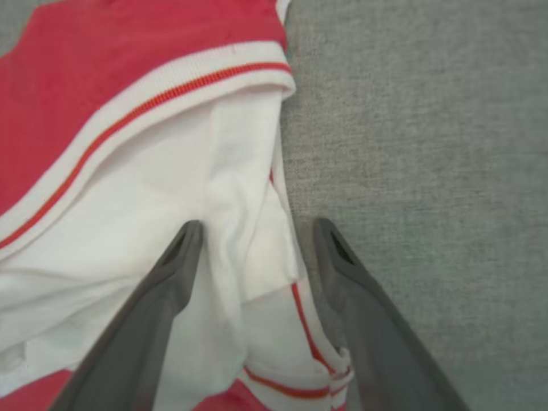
[INFO] the surface at (536,64) range from camera: 3.8in.
[INFO] measured depth of the surface at (438,327): 3.9in.
[INFO] spatial distance the surface at (158,50) to the surface at (132,59): 0.4in.
[INFO] the surface at (364,348) observed depth: 2.6in.
